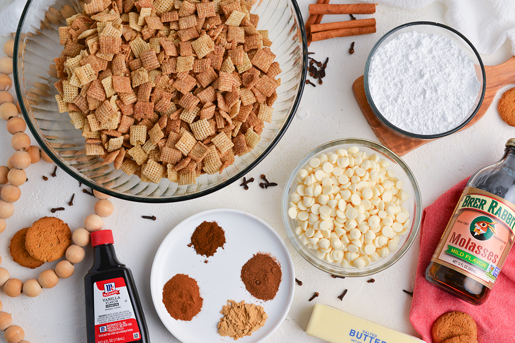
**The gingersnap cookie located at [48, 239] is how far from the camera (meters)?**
Maybe 0.465 m.

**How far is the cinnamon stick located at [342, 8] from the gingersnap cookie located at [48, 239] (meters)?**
The distance is about 0.391 m.

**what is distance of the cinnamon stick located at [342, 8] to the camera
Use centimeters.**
The cinnamon stick located at [342, 8] sits about 48.7 cm away.

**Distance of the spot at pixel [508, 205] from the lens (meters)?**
Estimated at 0.439 m.

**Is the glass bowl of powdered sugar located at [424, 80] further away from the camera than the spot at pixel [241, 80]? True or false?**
true

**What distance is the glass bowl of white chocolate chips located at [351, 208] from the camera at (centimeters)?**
Its depth is about 45.2 cm.

